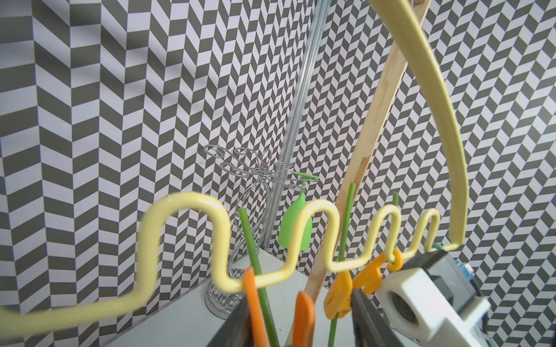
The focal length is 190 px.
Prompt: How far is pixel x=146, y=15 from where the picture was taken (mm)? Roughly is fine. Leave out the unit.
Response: 249

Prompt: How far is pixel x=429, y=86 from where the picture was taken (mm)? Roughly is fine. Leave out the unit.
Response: 76

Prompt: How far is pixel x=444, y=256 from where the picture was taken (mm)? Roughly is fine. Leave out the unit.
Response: 120

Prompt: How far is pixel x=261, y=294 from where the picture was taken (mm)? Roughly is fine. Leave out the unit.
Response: 82

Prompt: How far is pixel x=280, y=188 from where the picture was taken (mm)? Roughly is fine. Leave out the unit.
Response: 703

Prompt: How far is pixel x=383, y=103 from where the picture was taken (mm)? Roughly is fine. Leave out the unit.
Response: 219

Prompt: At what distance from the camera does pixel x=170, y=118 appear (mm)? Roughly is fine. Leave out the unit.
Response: 317

